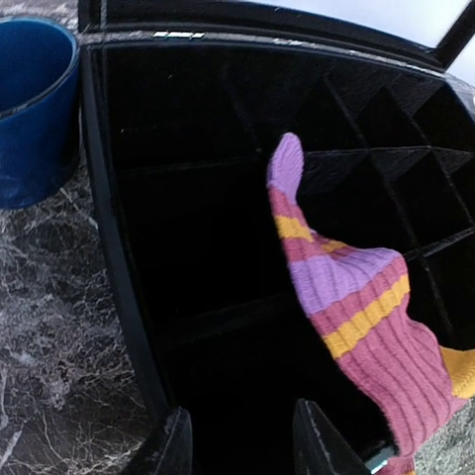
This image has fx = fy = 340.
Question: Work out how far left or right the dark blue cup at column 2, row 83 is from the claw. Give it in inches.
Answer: From here, 6.0 in left.

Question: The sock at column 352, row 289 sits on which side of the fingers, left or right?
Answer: The answer is right.

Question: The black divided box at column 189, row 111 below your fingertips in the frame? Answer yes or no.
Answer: No.

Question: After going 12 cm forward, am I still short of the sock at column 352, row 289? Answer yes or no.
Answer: No

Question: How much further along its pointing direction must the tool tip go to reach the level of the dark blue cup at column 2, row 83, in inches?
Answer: Looks like 5.1 in.

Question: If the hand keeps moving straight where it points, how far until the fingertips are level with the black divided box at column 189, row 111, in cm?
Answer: Something like 18.1 cm.

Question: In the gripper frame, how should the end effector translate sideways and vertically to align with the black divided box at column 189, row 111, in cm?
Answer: The gripper should go 3.6 cm left and 7.7 cm up.

